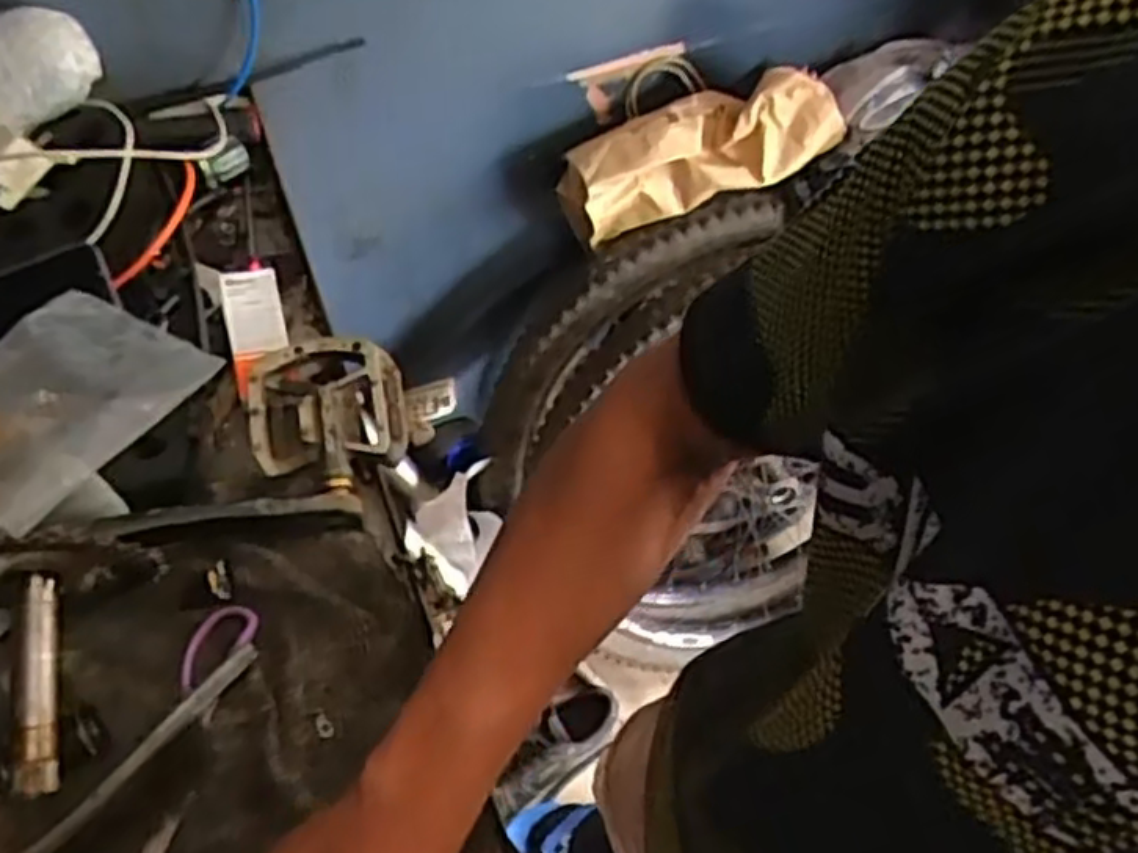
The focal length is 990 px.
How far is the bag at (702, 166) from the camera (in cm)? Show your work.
Opposite edges: (562, 203), (838, 102)
Real size ≈ 31.8 cm
Size in the image = √((838 - 562)² + (203 - 102)²) = 294 px
Distance = focal length × real size / size in the image = 990 × 31.8 / 294 = 107.1 cm
